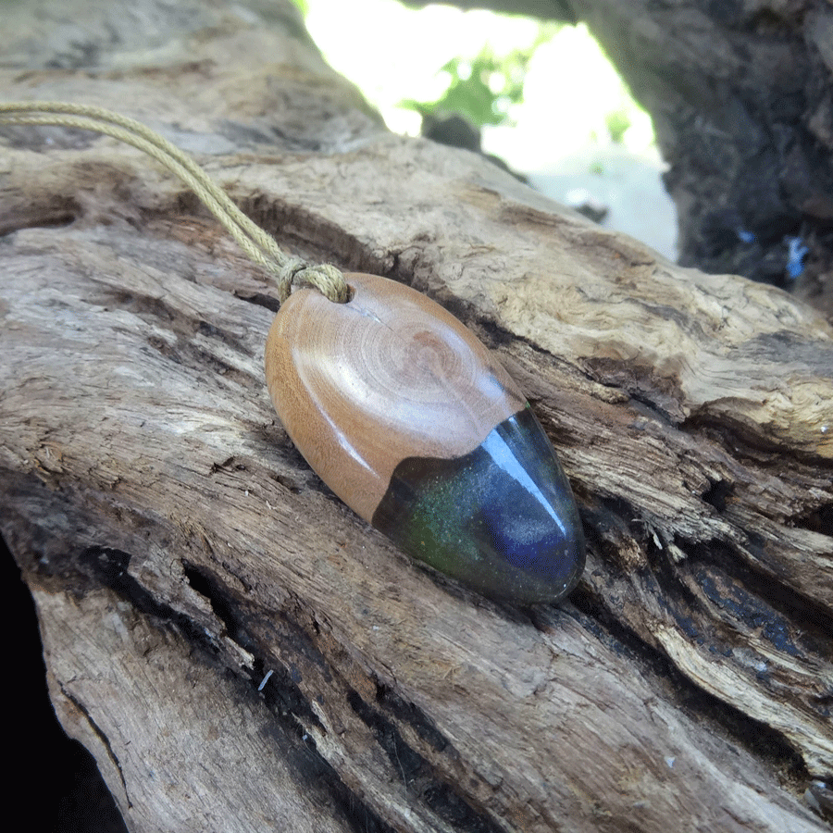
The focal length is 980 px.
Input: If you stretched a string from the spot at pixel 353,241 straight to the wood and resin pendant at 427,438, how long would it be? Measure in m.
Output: Approximately 0.044 m
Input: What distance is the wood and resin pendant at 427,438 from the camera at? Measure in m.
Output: Approximately 0.109 m
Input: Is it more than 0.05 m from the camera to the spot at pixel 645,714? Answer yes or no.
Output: Yes
